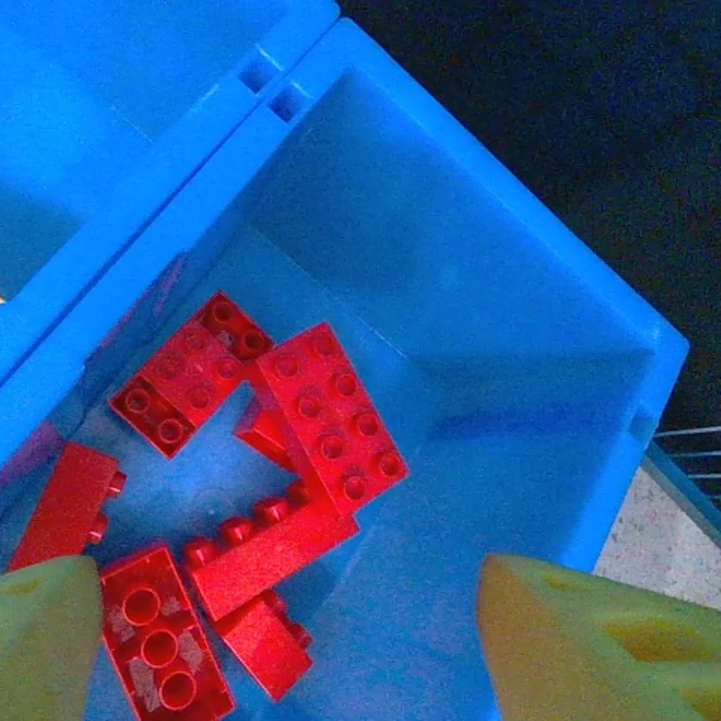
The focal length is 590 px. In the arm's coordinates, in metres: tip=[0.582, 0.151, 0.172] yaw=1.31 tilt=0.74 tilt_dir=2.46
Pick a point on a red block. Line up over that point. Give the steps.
Red block: pixel (155, 642)
Spot straight below the gripper: (153, 529)
Error right in the image ≈ -0.001 m
Error up in the image ≈ -0.038 m
Image right, in the arm's axes = (cos(yaw), sin(yaw)) = (cos(1.31), sin(1.31)) = (0.258, 0.966)
Image up, in the arm's axes = (-sin(yaw), cos(yaw)) = (-0.966, 0.258)
Move = error right · image right + error up · image up = -0.001 · (0.258, 0.966) + (-0.038) · (-0.966, 0.258) = (0.036, -0.011) m
New position = tip + move = (0.582, 0.151) + (0.036, -0.011) = (0.618, 0.140) m
Length of the move = √(0.036² + (-0.011)²) = 0.038 m
Lined up before moving (within 0.02 m)? 0.038 ≥ 0.02, so no
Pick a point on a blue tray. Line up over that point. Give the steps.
Blue tray: pixel (18, 134)
Spot straight below the gripper: (153, 529)
Error right in the image ≈ -0.062 m
Error up in the image ≈ 0.157 m
Image right, in the arm's axes = (cos(yaw), sin(yaw)) = (cos(1.31), sin(1.31)) = (0.258, 0.966)
Image up, in the arm's axes = (-sin(yaw), cos(yaw)) = (-0.966, 0.258)
Move = error right · image right + error up · image up = -0.062 · (0.258, 0.966) + 0.157 · (-0.966, 0.258) = (-0.168, -0.019) m
New position = tip + move = (0.582, 0.151) + (-0.168, -0.019) = (0.414, 0.132) m
Length of the move = √((-0.168)² + (-0.019)²) = 0.169 m
Lined up before moving (within 0.02 m)? 0.169 ≥ 0.02, so no
